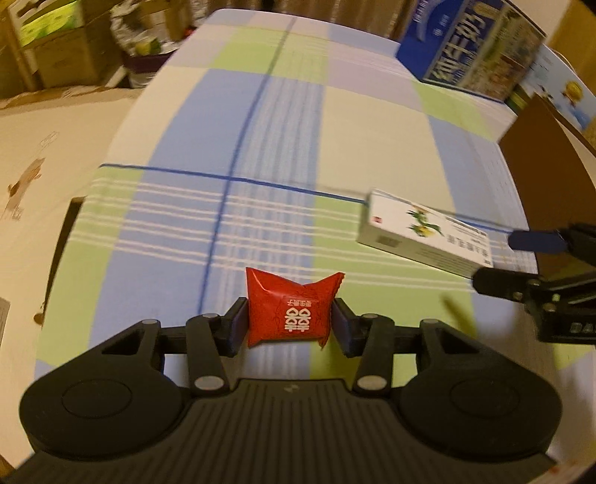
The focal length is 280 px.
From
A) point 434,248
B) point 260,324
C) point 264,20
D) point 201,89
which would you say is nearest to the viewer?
point 260,324

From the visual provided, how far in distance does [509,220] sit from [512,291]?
193mm

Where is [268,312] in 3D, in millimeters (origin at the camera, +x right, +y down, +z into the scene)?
(-12, 40, 143)

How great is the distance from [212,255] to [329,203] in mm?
101

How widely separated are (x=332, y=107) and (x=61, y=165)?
25.90 inches

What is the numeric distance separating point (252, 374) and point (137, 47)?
98.4 cm

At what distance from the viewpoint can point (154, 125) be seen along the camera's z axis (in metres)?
0.233

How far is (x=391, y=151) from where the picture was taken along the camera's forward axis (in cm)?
26.8

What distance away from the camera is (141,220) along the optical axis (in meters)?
0.188

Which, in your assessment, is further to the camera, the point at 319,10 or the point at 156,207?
the point at 319,10

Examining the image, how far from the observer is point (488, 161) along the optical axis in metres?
0.308

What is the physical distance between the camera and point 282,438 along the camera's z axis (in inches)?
1.70

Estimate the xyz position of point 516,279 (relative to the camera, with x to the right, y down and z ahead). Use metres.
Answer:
(0.137, 0.026, 0.126)

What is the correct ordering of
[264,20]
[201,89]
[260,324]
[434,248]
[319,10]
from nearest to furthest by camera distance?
[260,324], [434,248], [201,89], [264,20], [319,10]

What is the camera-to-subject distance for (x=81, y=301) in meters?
0.150

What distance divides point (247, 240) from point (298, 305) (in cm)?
7.1

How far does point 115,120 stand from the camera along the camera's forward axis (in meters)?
0.592

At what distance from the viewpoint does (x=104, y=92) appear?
0.645m

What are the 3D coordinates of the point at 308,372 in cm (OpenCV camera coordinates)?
(1.1, 8.5, 15.8)

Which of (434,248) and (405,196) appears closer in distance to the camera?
(434,248)

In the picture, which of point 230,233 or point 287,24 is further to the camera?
point 287,24

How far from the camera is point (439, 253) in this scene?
196 millimetres

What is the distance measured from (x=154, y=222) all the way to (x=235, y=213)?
0.205ft
